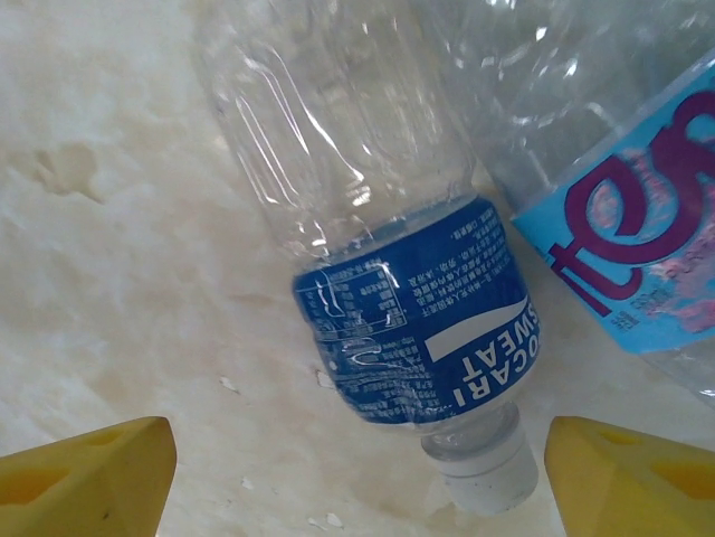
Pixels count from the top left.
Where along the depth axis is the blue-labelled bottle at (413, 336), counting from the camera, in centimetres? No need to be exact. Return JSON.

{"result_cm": 11}

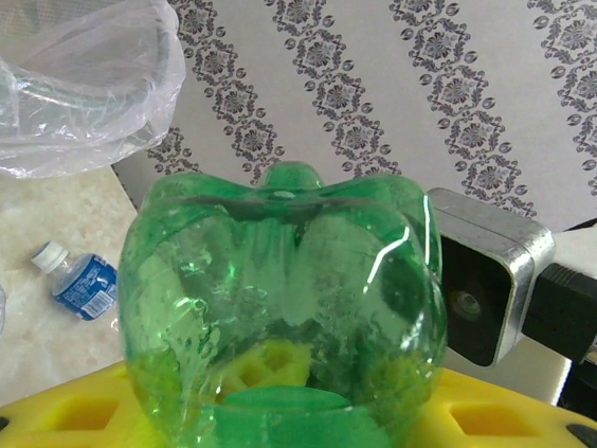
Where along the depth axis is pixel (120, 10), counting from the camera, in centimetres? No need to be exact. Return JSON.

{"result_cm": 30}

